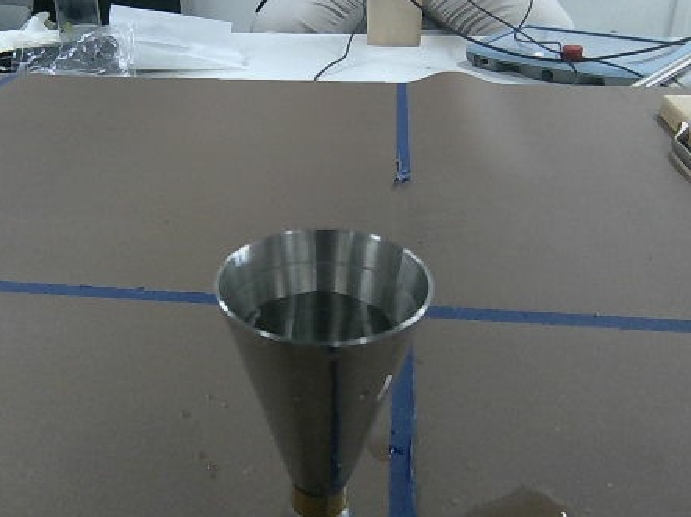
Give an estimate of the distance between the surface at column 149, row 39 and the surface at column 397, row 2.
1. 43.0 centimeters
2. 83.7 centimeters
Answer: 1.
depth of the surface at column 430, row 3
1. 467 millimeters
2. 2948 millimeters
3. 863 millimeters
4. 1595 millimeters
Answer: 4.
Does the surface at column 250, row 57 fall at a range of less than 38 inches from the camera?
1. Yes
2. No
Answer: 2.
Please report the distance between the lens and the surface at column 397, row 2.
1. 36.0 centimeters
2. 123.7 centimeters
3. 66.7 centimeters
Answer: 2.
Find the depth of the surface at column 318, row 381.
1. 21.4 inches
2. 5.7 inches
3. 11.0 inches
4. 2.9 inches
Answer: 2.
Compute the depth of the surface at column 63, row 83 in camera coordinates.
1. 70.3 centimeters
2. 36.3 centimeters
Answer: 1.
